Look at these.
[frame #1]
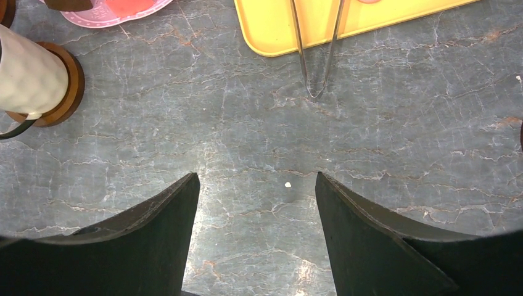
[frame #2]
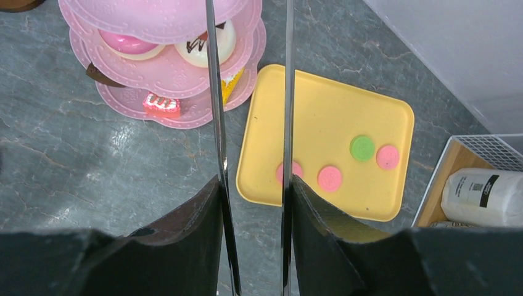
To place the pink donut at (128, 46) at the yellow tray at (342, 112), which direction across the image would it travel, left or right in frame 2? right
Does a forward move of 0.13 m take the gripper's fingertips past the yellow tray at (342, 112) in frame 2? no
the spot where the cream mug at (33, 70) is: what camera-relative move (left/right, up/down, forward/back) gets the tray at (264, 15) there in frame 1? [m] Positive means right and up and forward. -0.251, -0.079, -0.039
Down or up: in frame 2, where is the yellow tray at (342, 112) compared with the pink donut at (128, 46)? down
